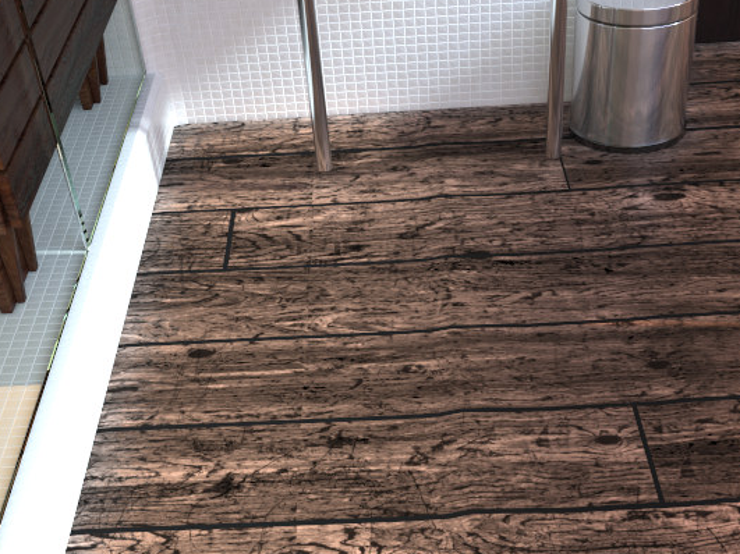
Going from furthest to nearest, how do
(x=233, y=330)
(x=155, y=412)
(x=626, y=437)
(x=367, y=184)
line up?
(x=367, y=184) → (x=233, y=330) → (x=155, y=412) → (x=626, y=437)

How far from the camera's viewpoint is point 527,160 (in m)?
2.34

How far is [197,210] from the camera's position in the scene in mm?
2252

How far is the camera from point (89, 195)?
1.92 meters

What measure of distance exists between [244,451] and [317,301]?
1.22 feet

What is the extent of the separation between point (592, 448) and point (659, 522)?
16 centimetres

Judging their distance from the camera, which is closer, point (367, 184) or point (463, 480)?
point (463, 480)

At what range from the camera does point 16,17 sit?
1.63 meters

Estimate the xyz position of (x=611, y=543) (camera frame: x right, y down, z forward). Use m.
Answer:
(0.30, 0.33, 1.49)

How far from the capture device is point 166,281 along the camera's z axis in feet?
6.74

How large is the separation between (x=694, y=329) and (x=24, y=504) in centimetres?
100

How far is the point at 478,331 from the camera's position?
1878 mm

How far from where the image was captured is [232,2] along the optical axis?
2.41m

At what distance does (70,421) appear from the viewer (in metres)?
1.60

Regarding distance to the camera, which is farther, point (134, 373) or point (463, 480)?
point (134, 373)

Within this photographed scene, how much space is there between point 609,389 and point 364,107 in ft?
3.32

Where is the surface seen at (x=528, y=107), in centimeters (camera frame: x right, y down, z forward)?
(32, -34, 253)

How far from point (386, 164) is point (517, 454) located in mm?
865

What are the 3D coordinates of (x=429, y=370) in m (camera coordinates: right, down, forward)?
(0.09, 0.14, 1.80)

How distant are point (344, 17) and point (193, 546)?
48.9 inches

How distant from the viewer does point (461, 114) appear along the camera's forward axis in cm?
252

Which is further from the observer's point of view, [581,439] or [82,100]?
[82,100]

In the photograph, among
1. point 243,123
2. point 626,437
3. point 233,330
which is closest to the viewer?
point 626,437
